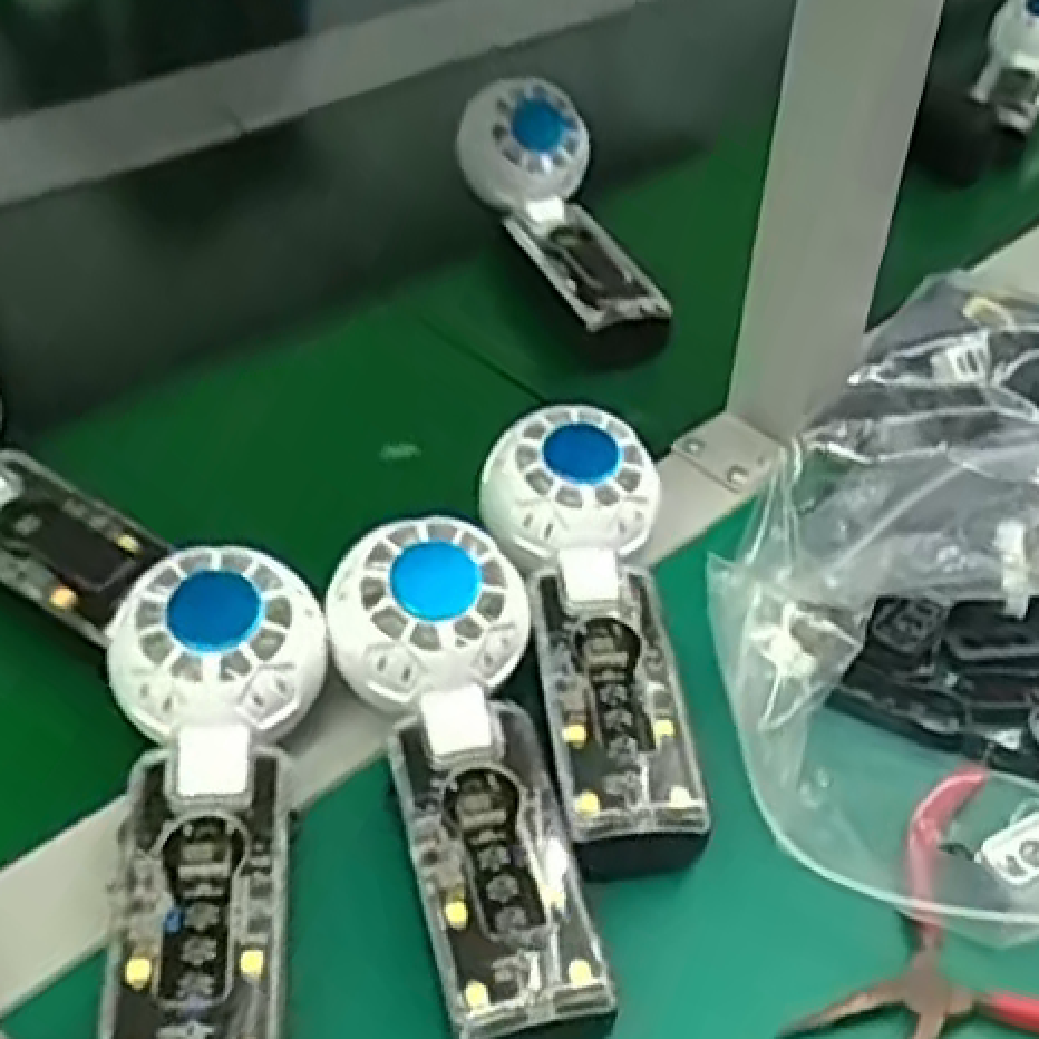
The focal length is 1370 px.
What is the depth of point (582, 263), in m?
0.617
